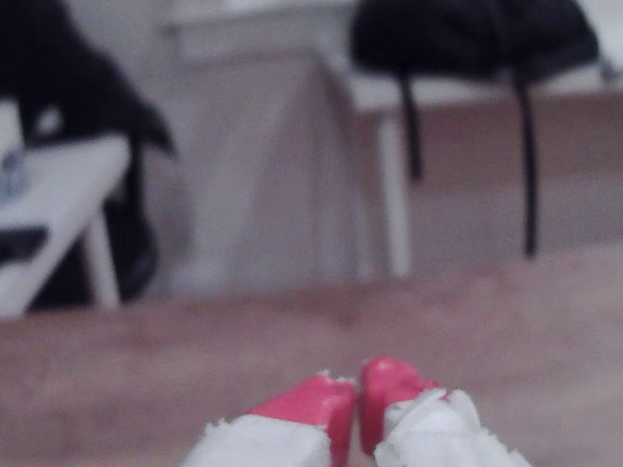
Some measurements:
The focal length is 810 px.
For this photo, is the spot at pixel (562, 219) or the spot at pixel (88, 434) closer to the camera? The spot at pixel (88, 434)
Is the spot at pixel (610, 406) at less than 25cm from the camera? Nope
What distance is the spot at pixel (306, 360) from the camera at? 44.8cm
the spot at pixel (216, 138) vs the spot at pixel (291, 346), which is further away The spot at pixel (216, 138)
